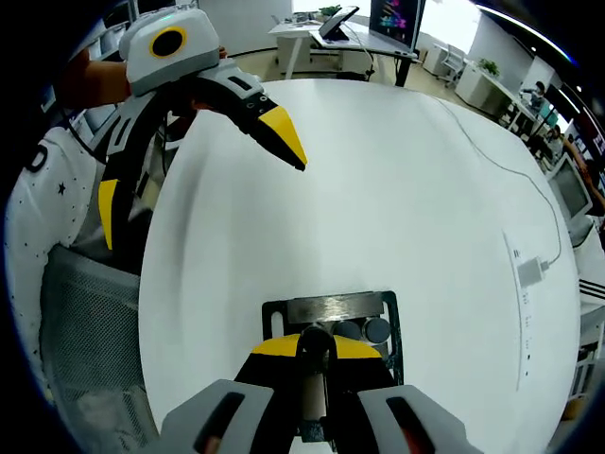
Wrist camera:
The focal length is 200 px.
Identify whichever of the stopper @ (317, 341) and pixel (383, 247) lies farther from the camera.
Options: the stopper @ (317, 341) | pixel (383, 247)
pixel (383, 247)
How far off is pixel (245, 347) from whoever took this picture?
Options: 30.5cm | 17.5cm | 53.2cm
17.5cm
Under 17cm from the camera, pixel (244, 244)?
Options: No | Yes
No
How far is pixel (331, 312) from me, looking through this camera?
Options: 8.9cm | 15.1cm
15.1cm
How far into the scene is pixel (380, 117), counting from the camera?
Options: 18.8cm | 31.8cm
31.8cm
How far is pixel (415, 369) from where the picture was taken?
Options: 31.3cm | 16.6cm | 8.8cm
16.6cm
